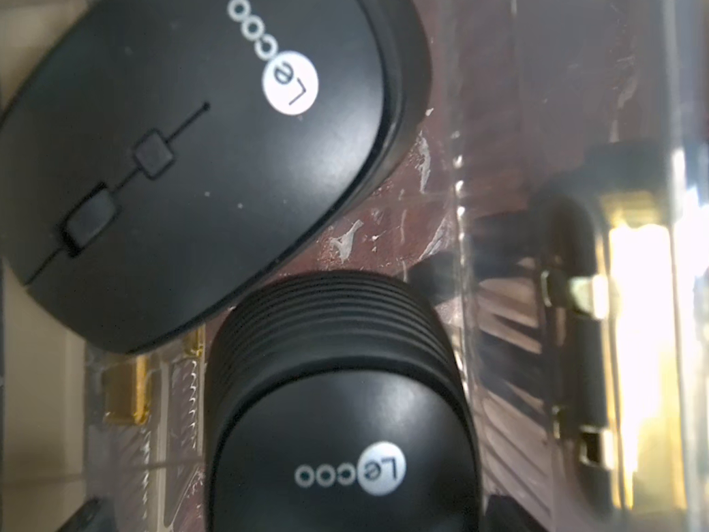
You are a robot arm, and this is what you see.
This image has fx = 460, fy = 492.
Should the TCP slide left or right to align with the black mouse at pixel (219, 110)? Answer in a sentence.
The lateral correction needed for the black mouse at pixel (219, 110) is to the left.
Give the fingertip-relative position of the white logo at pixel (288, 73), gripper frame. Answer in a sentence.
From the current fingertip position, the white logo at pixel (288, 73) is reached by moving 2 millimeters to the left, 79 millimeters up and 24 millimeters forward.
camera view, up or down, to get the fingers pointed at the black mouse at pixel (219, 110)
Answer in a sentence.
In image space, the end effector points at the black mouse at pixel (219, 110) after moving up.
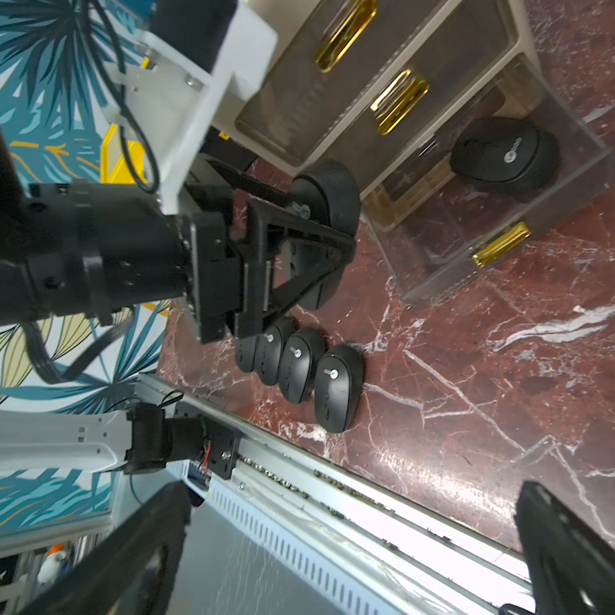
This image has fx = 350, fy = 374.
Should the TCP slide left or right to align with the gold handle at pixel (516, 233)? Answer in a sentence.
The lateral correction needed for the gold handle at pixel (516, 233) is to the right.
Give the fingertip-relative position of the drawer at pixel (352, 35), gripper frame. Answer in a sentence.
From the current fingertip position, the drawer at pixel (352, 35) is reached by moving 1 millimeter to the right, 133 millimeters up and 211 millimeters forward.
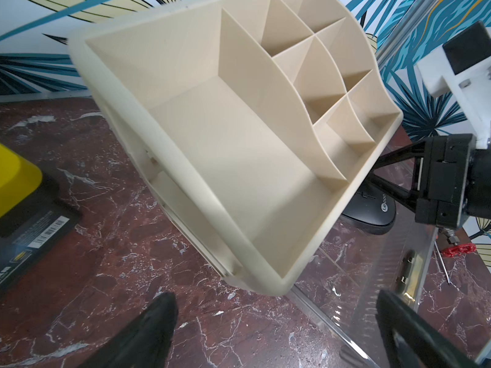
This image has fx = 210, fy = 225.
Should the TCP slide left or right to align with the organizer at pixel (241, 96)? Answer in a sentence.
The lateral correction needed for the organizer is to the left.
